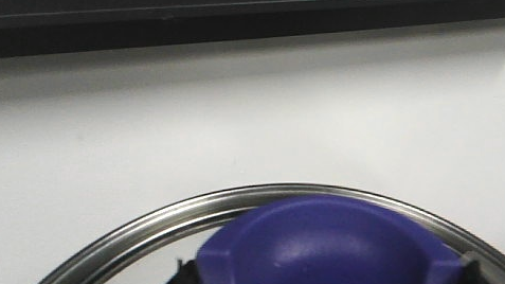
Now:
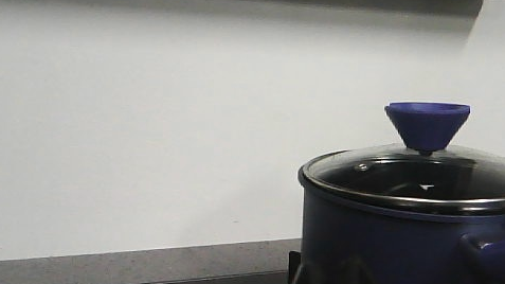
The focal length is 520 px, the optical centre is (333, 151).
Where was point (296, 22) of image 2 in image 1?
[265, 78]
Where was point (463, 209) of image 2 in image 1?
out of view
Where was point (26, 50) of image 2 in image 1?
out of view
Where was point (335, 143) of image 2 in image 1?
hidden
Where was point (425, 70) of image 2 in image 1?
[446, 108]
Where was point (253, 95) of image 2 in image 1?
[210, 186]
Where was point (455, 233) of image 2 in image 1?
out of view
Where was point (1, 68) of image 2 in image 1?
out of view
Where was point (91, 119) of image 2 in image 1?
out of view
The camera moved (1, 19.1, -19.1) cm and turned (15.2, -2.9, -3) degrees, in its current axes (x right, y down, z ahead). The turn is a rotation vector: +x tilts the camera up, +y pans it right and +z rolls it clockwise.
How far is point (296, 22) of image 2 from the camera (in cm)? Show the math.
In image 1: (265, 78)
Lens distortion: small
With the camera's turn undone = (265, 78) rotated by (-15.2, 2.9, 3) degrees = (292, 214)
Disparity in y = 214 − 22 = 192 px
Pixels from centre = 214 − 151 = 63 px
Depth = (focal length × move down − pixels from centre × move ahead) / disparity = (520 × 19.1 − 63 × (-19.1)) / 192 = (9932 − (-1203.3)) / 192 = 11135.3 / 192 = 58.0 cm
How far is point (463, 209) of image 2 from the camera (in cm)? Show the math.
In image 1: out of view, so can't triangulate
Estimated depth ≈ 28.2 cm
